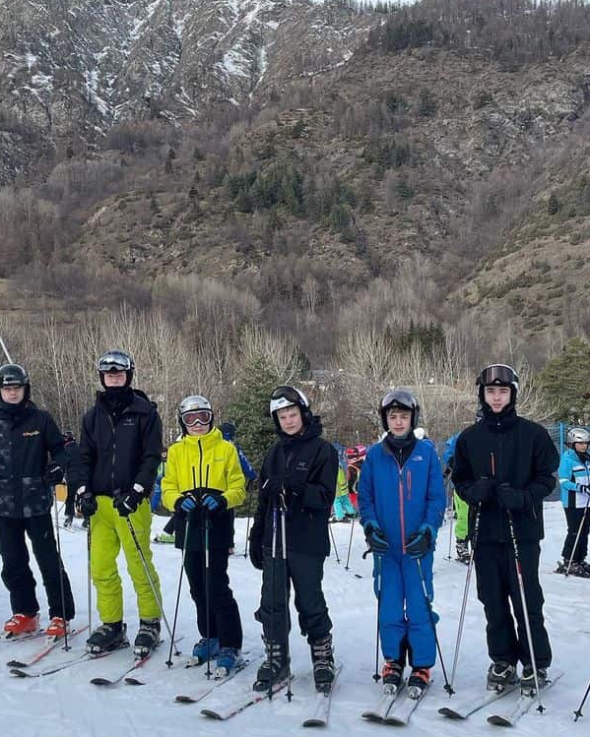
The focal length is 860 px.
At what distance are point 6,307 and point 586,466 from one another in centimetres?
6364

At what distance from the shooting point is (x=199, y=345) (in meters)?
57.7

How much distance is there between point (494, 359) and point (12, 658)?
49626 mm

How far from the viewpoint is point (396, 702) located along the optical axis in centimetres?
531

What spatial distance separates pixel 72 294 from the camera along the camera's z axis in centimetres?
7740

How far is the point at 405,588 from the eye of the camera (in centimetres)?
567

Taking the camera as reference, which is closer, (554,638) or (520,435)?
(520,435)

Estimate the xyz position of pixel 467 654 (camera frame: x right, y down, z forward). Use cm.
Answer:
(135, 224, 669)

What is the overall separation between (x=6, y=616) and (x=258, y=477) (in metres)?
2.69

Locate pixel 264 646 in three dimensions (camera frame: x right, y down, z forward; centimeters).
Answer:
(-22, 208, 626)

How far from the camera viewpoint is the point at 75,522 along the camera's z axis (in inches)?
501

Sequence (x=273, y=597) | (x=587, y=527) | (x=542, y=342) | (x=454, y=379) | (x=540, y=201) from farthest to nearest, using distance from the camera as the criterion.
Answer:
(x=540, y=201) > (x=542, y=342) > (x=454, y=379) > (x=587, y=527) > (x=273, y=597)

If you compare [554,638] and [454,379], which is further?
[454,379]

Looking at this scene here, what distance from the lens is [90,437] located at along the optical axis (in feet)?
20.3

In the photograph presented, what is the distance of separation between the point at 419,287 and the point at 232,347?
26.8 m

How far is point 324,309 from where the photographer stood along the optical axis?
78.2 metres

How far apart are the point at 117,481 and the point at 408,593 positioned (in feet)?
7.04

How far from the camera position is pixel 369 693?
5.56 metres

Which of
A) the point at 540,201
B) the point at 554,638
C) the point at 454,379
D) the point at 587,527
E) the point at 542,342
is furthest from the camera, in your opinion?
the point at 540,201

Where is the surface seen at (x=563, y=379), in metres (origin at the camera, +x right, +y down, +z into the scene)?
(11.78, 0.56, 39.36)

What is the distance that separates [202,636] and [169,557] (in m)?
4.94

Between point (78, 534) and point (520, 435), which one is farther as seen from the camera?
point (78, 534)

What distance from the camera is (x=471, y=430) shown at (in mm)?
5941
